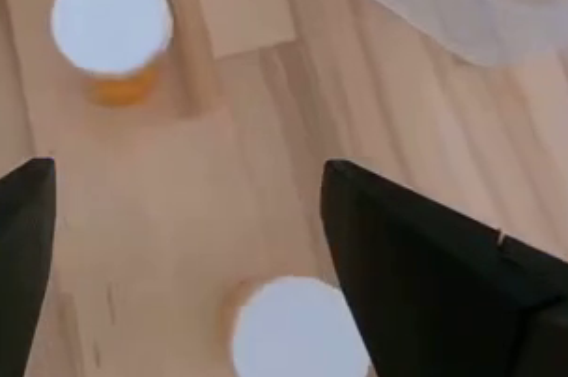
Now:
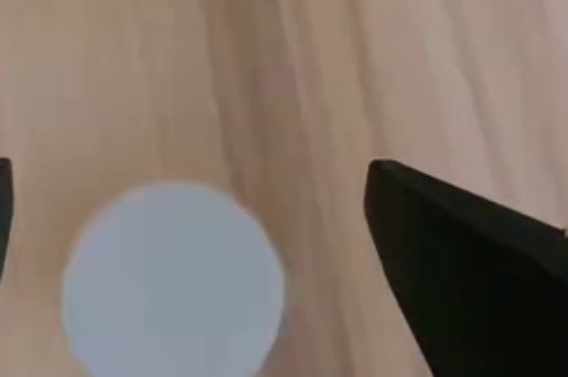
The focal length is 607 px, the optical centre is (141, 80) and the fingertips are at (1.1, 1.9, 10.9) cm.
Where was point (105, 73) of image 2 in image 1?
[224, 196]
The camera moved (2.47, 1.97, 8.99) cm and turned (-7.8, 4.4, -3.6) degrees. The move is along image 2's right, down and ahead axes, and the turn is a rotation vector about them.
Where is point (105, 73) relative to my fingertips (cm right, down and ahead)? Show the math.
Same point in image 1: (224, 196)
Lens distortion: small
Without the rotation = (224, 196) rotated by (7.8, -4.4, 3.6) degrees = (171, 115)
Disparity in x = 171 − 105 = 66 px
Pixels from centre = 171 − 141 = 30 px
Depth = (focal length × move right − pixels from centre × move ahead) / disparity = (607 × 2.47 − 30 × 8.99) / 66 = (1499.29 − 269.7) / 66 = 1229.59 / 66 = 18.6 cm
Right of the camera = (x − centre x) × depth / focal length = (105 − 141) × 18.6 / 607 = -1.1 cm
Down from the camera = (y − centre y) × depth / focal length = (73 − 80) × 18.6 / 607 = -0.2 cm
From the fingertips = (right, down, depth) − fingertips = (-1.1, -0.2, 18.6) − (1.1, 1.9, 10.9) = (-2.2, -2.1, 7.7) cm
If I closed now, would that point be between the fingertips? no
